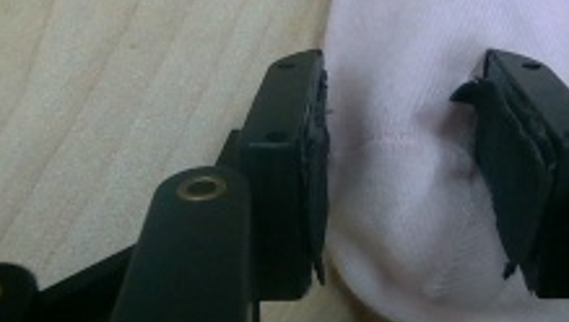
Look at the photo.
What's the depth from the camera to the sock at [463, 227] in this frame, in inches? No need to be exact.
It's roughly 3 inches from the lens.
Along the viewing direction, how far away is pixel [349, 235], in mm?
Maybe 93 millimeters.
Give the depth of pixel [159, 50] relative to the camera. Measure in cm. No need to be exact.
12 centimeters.
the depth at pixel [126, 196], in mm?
Maybe 111 millimeters.
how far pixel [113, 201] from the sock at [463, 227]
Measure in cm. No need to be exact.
~6 centimeters
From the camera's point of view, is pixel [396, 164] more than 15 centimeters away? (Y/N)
N
